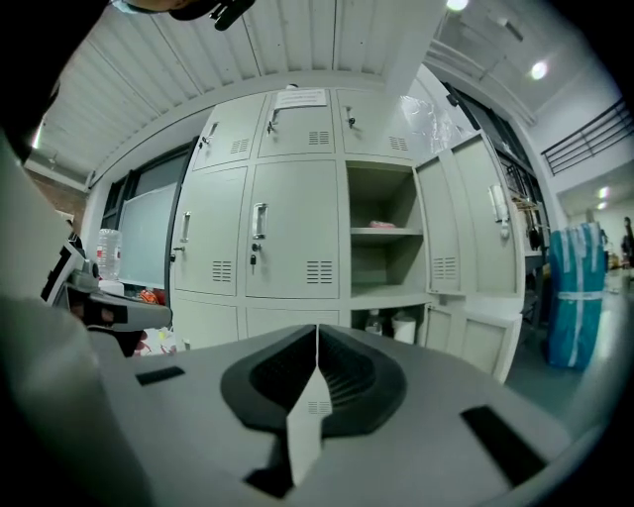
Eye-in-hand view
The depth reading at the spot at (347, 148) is 43.9 centimeters.
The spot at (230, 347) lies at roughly 6.1 centimeters from the camera.
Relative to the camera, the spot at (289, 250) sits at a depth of 40.6 centimeters.
